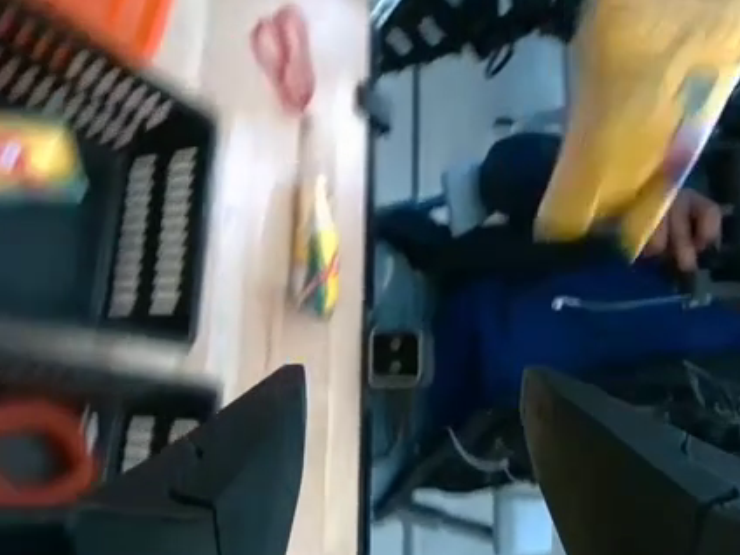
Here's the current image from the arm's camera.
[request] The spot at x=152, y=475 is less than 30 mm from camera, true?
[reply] nope
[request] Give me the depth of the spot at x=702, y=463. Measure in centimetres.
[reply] About 6.7 cm from the camera.
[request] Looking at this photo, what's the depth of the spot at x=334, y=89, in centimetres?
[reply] Roughly 46.1 cm.
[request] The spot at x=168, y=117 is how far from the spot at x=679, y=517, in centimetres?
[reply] Somewhere around 25.2 cm.
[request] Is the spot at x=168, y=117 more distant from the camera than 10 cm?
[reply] yep
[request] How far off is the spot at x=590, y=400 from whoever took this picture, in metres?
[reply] It's 0.087 m away.
